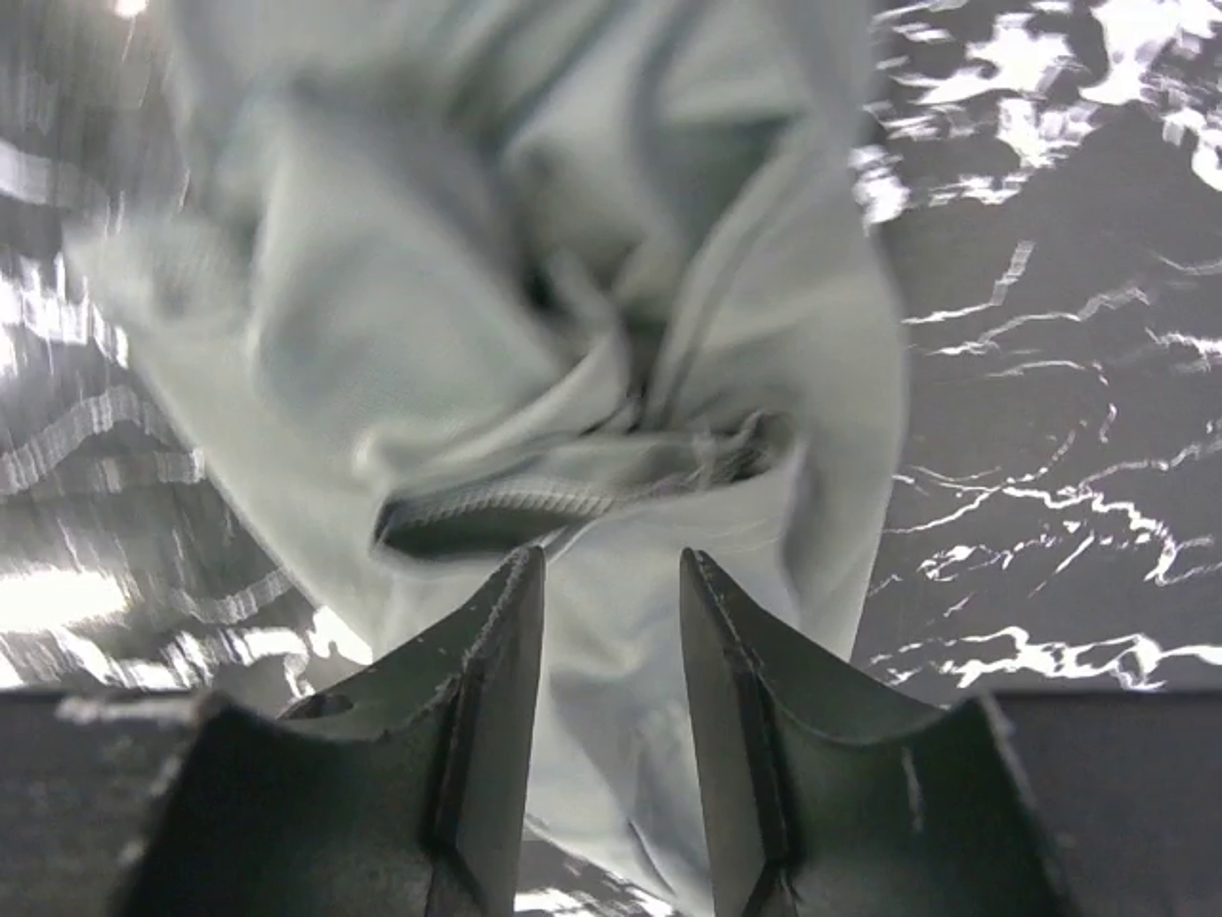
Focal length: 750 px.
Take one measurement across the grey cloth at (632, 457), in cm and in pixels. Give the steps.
True size ≈ 22.8 cm
Edges: (207, 457), (896, 457)
Size in pixels = 896 - 207 = 689 px
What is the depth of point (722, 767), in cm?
9.5
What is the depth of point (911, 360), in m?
0.252
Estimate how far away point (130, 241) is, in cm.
19.7
